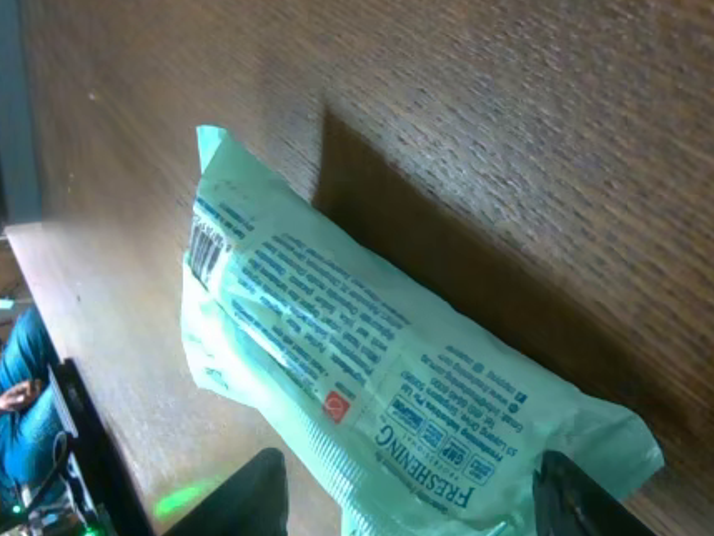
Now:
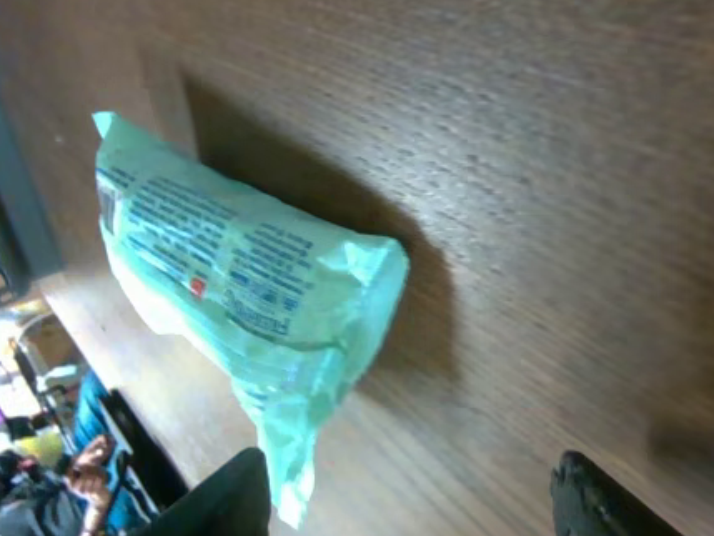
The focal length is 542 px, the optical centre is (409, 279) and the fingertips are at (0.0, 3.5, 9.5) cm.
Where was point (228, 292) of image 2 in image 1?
[387, 429]
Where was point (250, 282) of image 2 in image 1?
[424, 424]
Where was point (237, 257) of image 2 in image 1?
[407, 384]
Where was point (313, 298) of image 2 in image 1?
[510, 466]
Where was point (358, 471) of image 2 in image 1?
out of view
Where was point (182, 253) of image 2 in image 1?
[317, 352]
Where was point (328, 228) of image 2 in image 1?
[545, 378]
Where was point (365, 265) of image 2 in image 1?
[593, 438]
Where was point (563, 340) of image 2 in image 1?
out of view
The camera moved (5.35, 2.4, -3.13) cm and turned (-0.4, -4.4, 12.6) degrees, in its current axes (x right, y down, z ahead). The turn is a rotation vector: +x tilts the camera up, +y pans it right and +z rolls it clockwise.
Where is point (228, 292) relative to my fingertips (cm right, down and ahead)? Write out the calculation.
In image 1: (387, 429)
Lens distortion: small
With the camera's turn undone = (387, 429) rotated by (0.4, 4.4, -12.6) degrees = (461, 422)
Shift in x = 461 - 228 = 233 px
Pixels from centre = 461 - 409 = 52 px
Depth = (focal length * move right - pixels from centre * move ahead) / shift = (542 * 5.35 - 52 * (-3.13)) / 233 = (2899.7 - (-162.76)) / 233 = 3062.46 / 233 = 13.1 cm
Right of the camera = (x - centre x) * depth / focal length = (228 - 409) * 13.1 / 542 = -4.4 cm
Down from the camera = (y - centre y) * depth / focal length = (292 - 279) * 13.1 / 542 = 0.3 cm
Offset = (right, down, depth) - fingertips = (-4.4, 0.3, 13.1) - (0.0, 3.5, 9.5) = (-4.4, -3.2, 3.6) cm
Would the fingertips close on that exact spot? no
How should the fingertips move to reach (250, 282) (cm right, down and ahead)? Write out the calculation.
In image 1: (424, 424)
Lens distortion: small
With the camera's turn undone = (424, 424) rotated by (0.4, 4.4, -12.6) degrees = (497, 410)
Shift in x = 497 - 250 = 247 px
Pixels from centre = 497 - 409 = 88 px
Depth = (focal length * move right - pixels from centre * move ahead) / shift = (542 * 5.35 - 88 * (-3.13)) / 247 = (2899.7 - (-275.44)) / 247 = 3175.14 / 247 = 12.9 cm
Right of the camera = (x - centre x) * depth / focal length = (250 - 409) * 12.9 / 542 = -3.8 cm
Down from the camera = (y - centre y) * depth / focal length = (282 - 279) * 12.9 / 542 = 0.1 cm
Offset = (right, down, depth) - fingertips = (-3.8, 0.1, 12.9) - (0.0, 3.5, 9.5) = (-3.8, -3.4, 3.4) cm
Would the fingertips close on that exact spot? no
